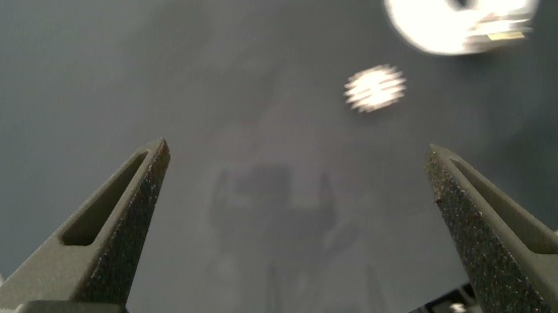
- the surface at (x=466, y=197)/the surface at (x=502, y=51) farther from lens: The surface at (x=502, y=51)
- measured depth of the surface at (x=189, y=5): 353 mm
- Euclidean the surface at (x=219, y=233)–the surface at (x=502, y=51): 376 mm
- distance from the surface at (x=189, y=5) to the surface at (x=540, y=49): 394 mm
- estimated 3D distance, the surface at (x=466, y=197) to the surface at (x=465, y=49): 335 mm
